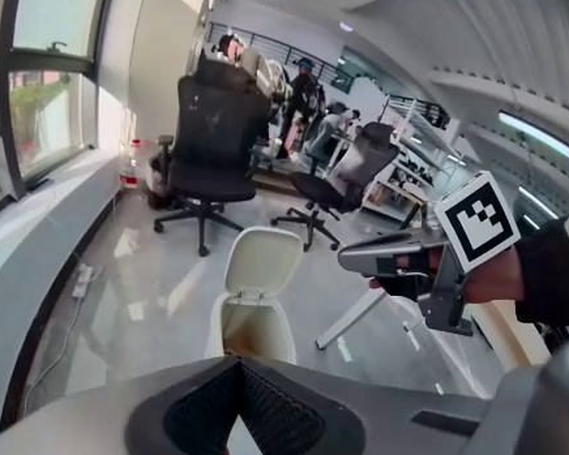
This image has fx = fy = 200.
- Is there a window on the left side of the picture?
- Yes, there is.
- distance from camera to the bin at pixel (253, 329)? Round it. Don't use digits.
- Sixty-four centimetres.
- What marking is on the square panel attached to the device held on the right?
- It has a blocky black-and-white marker pattern.
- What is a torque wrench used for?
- It is used to tighten bolts or nuts to a specific torque.
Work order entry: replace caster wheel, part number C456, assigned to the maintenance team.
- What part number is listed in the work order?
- The part number listed is C456.
- What distance is pixel (360, 342) from the camera at? Round it. Don't use digits.
- One hundred eight centimetres.
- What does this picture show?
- It shows an indoor workspace with a shiny floor, an open white bin, office chairs, people in the background and a hand holding a gripper device.
